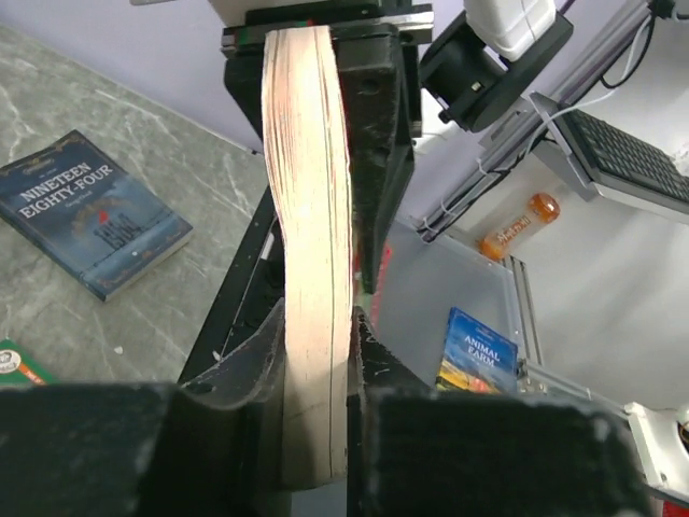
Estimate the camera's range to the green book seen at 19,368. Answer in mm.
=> The depth is 397 mm.
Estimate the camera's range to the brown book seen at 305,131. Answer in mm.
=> The depth is 106 mm.
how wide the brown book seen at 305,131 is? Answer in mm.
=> Approximately 16 mm.
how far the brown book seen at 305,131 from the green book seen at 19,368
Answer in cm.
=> The distance is about 43.8 cm.
